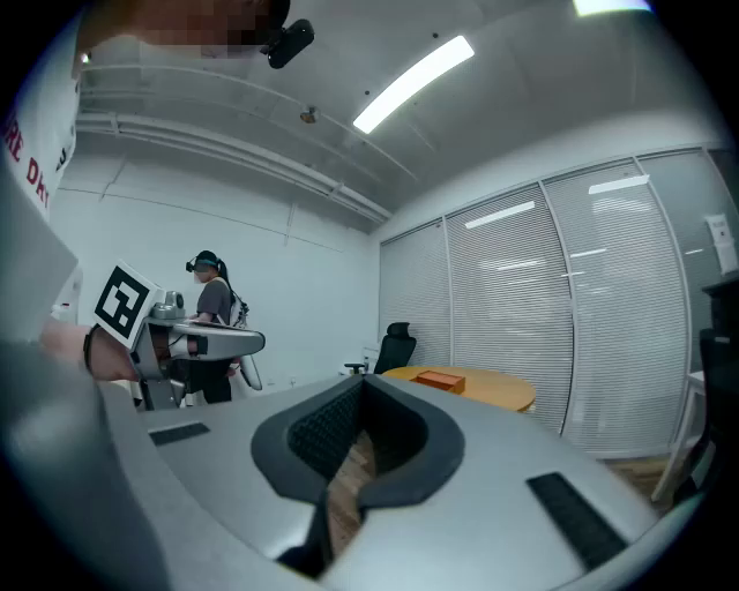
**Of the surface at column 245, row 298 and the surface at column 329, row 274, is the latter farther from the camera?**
Yes

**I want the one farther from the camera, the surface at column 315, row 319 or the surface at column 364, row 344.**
The surface at column 364, row 344

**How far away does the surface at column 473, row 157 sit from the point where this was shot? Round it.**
165 cm

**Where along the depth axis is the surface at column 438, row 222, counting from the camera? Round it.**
201 cm

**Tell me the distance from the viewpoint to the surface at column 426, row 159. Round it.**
221 cm

